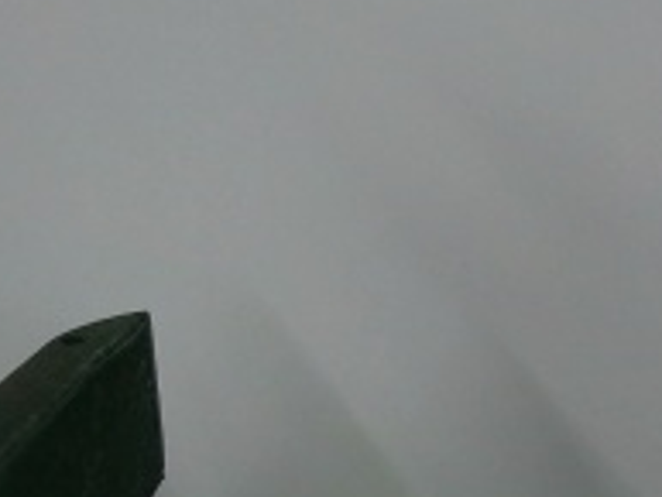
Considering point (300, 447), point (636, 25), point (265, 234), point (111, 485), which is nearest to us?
point (111, 485)

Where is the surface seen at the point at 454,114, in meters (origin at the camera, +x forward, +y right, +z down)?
(0.163, 0.027, -0.029)

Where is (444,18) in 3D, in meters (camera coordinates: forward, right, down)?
(0.178, 0.027, -0.054)

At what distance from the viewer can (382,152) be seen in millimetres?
156

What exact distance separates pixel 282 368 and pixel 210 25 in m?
0.082

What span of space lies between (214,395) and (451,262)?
5.1 centimetres

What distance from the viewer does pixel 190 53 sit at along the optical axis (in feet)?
0.544

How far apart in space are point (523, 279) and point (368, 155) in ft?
0.133

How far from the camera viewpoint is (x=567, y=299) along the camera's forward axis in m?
0.141

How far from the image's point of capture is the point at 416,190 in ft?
0.497

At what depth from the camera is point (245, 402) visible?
0.126m

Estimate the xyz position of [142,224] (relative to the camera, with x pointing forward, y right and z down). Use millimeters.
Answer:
(143, -35, -4)

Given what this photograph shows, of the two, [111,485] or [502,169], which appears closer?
[111,485]

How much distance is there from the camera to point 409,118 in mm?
161

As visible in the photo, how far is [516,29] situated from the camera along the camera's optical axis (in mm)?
178

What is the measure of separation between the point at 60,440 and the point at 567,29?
15.3cm

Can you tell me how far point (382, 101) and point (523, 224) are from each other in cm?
4.1

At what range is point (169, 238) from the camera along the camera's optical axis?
0.142 metres

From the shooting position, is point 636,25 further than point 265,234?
Yes

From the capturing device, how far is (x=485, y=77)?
0.555ft

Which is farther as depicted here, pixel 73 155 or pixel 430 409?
pixel 73 155

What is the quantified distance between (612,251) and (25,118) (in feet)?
0.392

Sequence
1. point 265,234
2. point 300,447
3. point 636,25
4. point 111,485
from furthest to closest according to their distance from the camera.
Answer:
point 636,25 → point 265,234 → point 300,447 → point 111,485
